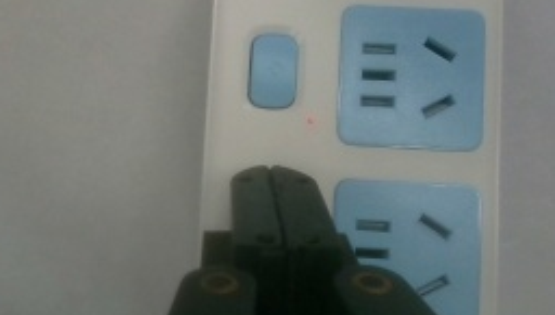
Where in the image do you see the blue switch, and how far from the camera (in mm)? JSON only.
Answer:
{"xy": [272, 72], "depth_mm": 114}

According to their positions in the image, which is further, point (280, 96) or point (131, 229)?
point (131, 229)

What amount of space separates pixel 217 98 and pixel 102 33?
0.053 m

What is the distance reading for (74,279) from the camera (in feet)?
0.434

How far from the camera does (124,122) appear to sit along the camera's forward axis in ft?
0.453

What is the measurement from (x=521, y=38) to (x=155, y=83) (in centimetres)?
11.1

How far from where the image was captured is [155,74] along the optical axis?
14.0 centimetres

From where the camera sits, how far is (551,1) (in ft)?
0.503

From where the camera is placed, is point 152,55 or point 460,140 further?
point 152,55

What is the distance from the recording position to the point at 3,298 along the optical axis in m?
0.130

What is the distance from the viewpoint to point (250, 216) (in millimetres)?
80

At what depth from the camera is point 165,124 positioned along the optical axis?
0.457ft

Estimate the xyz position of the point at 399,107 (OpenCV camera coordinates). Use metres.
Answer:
(0.028, -0.012, 0.115)

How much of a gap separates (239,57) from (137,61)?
0.043m

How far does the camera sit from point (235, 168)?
11.1cm

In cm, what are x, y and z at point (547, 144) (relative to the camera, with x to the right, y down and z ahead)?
(7.9, -0.4, 14.9)

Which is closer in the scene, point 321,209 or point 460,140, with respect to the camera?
point 321,209

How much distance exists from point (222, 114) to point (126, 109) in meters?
0.042
